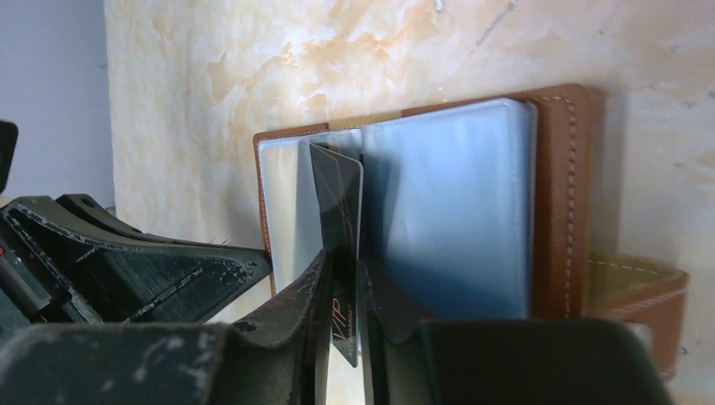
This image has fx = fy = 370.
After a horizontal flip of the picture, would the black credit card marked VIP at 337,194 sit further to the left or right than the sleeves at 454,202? Right
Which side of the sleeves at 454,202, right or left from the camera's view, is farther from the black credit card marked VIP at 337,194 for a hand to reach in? Right
